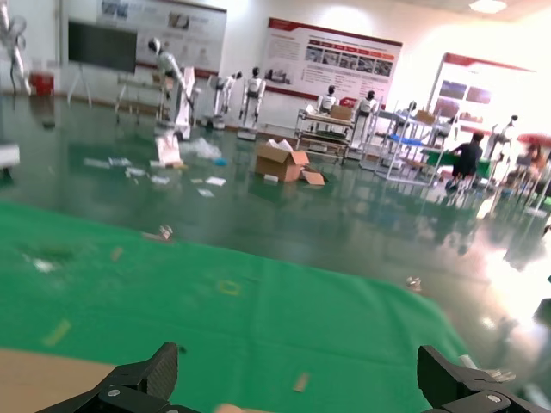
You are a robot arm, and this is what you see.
### Locate an open brown carton and estimate the distance from the camera (meters). Return JSON.
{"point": [280, 162], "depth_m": 4.14}

### Find the depth of point [83, 162]. In meters, please. Return JSON.
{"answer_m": 3.57}

